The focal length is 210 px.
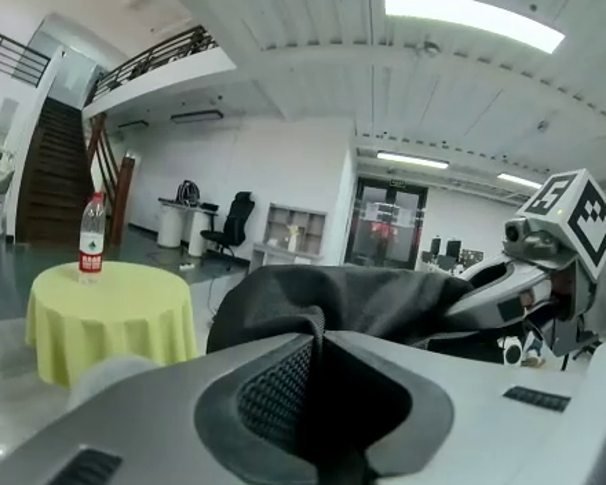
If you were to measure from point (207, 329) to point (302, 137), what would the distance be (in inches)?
111.68

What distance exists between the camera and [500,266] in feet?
0.497

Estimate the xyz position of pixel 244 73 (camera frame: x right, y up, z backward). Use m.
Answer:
(-0.704, 1.899, -1.912)

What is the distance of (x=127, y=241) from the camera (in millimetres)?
2907

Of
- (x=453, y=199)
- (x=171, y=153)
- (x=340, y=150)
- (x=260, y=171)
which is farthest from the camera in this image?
(x=453, y=199)

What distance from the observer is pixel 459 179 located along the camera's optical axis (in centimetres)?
372.5

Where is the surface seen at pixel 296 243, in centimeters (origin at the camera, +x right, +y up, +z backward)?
(-8.5, -1.0, -279.0)

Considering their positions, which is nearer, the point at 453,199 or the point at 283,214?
the point at 283,214

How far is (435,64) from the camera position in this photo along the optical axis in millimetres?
1302

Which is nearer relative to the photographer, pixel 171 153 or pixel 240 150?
pixel 240 150

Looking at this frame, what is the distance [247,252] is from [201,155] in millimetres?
2096

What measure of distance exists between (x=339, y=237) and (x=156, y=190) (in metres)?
3.942

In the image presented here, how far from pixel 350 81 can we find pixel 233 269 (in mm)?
2900

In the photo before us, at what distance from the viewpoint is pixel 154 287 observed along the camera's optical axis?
74.0cm

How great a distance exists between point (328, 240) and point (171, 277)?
2.233 meters

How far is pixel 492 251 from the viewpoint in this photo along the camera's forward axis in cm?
406.4

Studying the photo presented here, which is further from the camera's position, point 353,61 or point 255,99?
point 255,99

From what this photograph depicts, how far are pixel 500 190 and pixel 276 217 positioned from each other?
540.0cm

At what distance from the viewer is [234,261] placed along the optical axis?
129.24 inches

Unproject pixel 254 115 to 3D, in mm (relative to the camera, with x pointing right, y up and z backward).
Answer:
(-887, 2206, -3224)

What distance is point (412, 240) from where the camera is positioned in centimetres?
483.2

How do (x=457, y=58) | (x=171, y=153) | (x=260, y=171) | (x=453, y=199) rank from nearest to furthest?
1. (x=457, y=58)
2. (x=260, y=171)
3. (x=171, y=153)
4. (x=453, y=199)

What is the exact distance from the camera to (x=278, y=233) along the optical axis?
3.039 m
